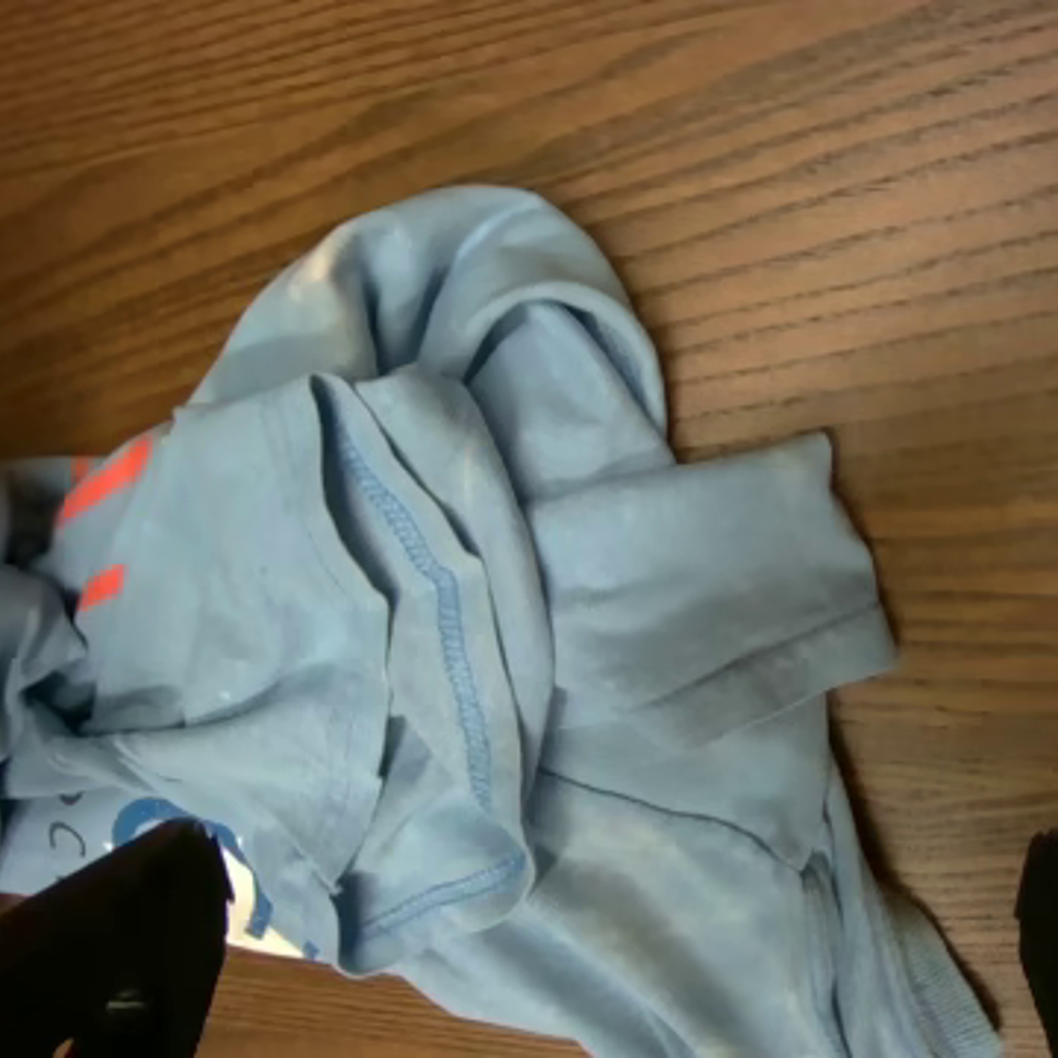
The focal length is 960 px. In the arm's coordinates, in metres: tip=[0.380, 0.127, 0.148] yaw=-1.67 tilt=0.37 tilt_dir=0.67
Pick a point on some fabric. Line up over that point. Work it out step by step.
Fabric: pixel (409, 630)
Spot straight below the gripper: (774, 576)
Error right in the image ≈ -0.086 m
Error up in the image ≈ -0.015 m
Image right, in the arm's axes = (cos(yaw), sin(yaw)) = (cos(-1.67), sin(-1.67)) = (-0.099, -0.995)
Image up, in the arm's axes = (-sin(yaw), cos(yaw)) = (0.995, -0.099)
Move = error right × image right + error up × image up = -0.086 × (-0.099, -0.995) + (-0.015) × (0.995, -0.099) = (-0.006, 0.087) m
Goal = tip + move = (0.380, 0.127) + (-0.006, 0.087) = (0.374, 0.214) m
Length of the move = √((-0.006)² + 0.087²) = 0.087 m
Lined up before moving (within 0.02 m)? 0.087 ≥ 0.02, so no
